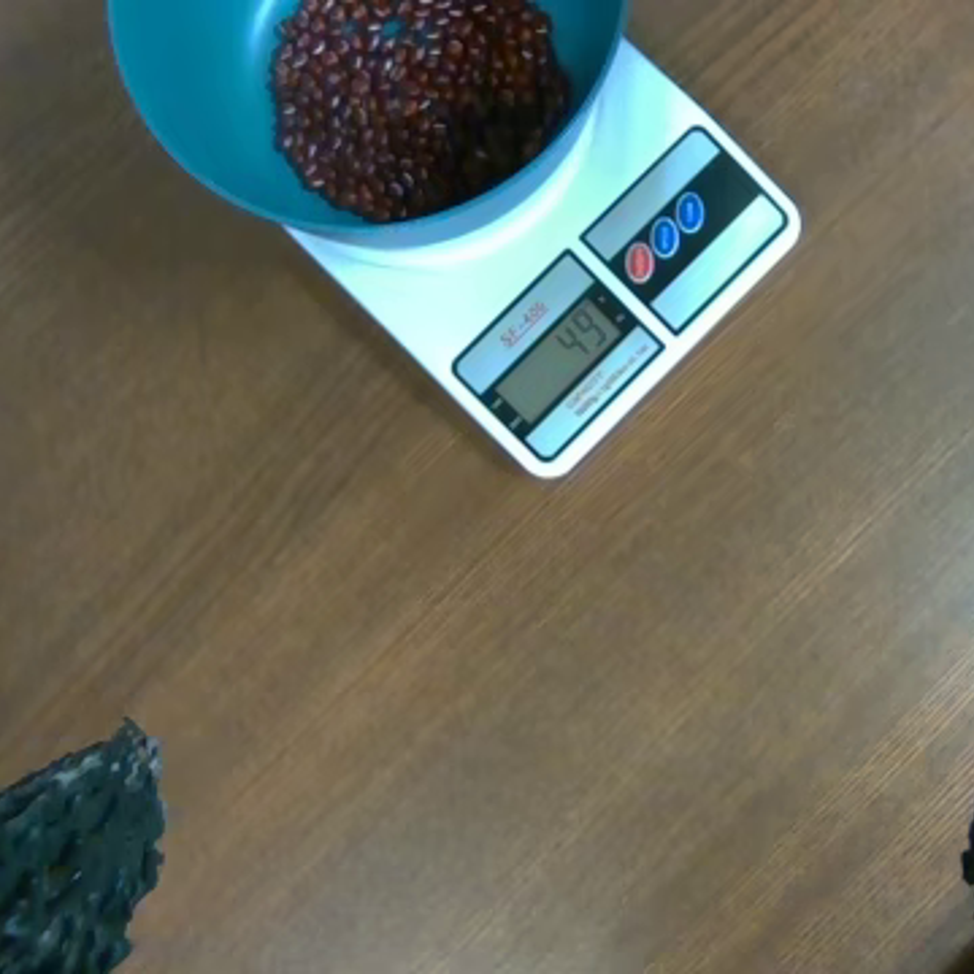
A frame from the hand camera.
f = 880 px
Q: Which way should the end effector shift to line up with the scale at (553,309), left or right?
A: Left.
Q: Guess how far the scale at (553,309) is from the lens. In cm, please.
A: 35.1 centimeters.
